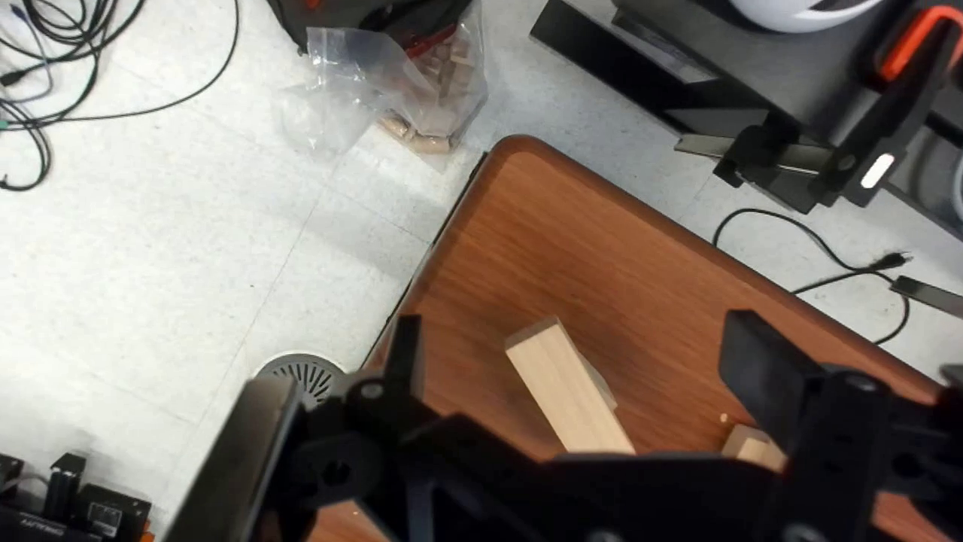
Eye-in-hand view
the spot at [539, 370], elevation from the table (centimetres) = 5
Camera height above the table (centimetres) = 29
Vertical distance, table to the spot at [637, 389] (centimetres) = 0
